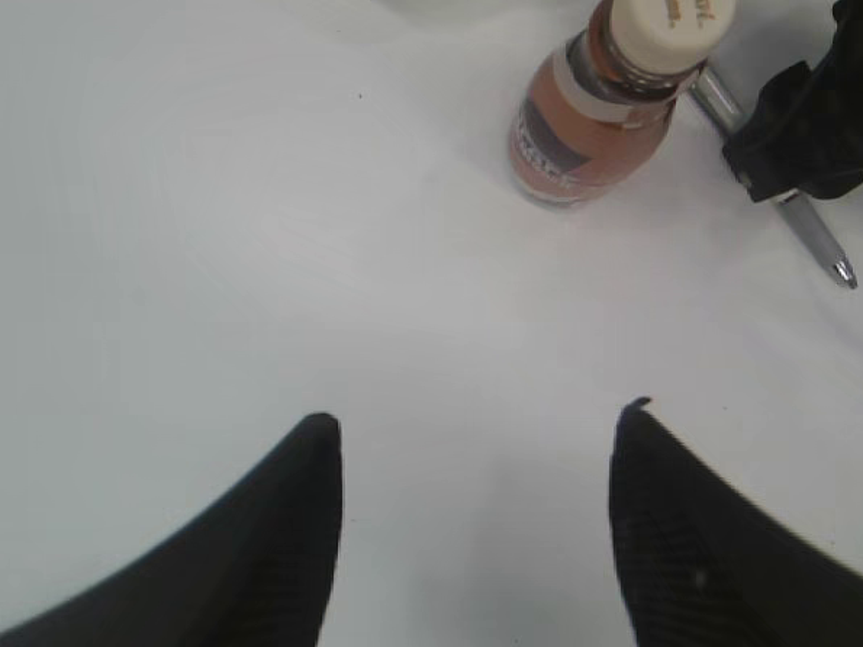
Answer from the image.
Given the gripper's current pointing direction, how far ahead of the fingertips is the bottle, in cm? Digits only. 14.5
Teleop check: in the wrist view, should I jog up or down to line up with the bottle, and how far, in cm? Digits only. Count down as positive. -3.9
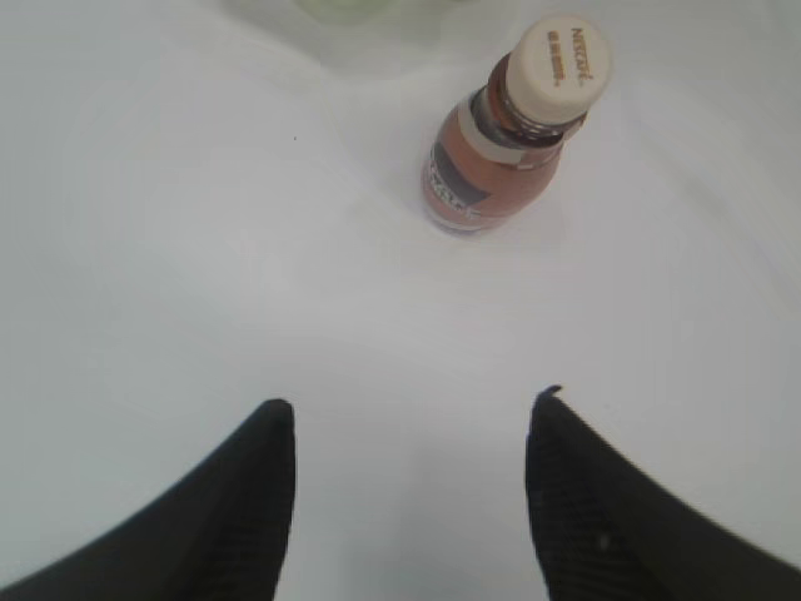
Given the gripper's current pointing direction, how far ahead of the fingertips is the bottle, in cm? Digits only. 14.6
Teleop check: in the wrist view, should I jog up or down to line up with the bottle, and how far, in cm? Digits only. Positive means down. -3.3
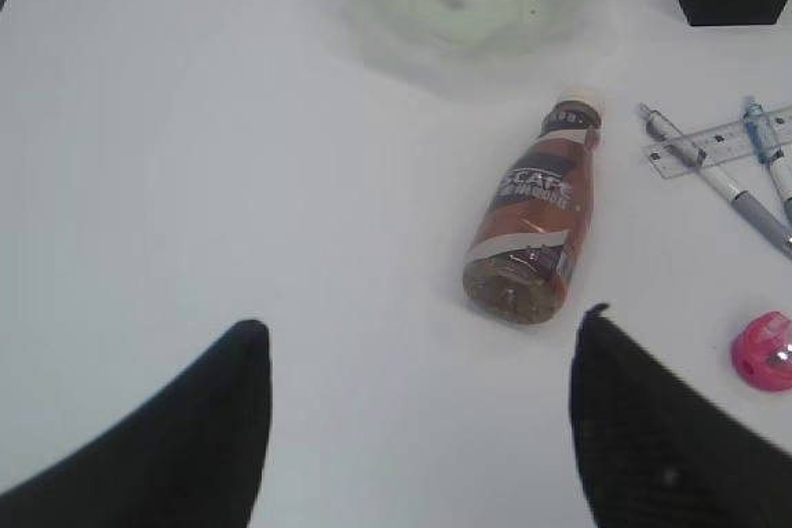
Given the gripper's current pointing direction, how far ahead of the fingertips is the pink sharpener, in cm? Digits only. 20.7
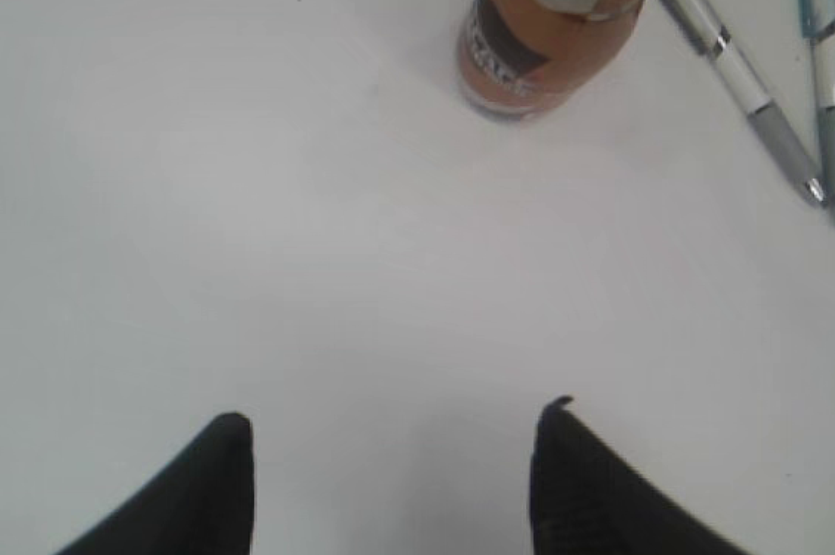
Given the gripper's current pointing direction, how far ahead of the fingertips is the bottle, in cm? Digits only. 14.4
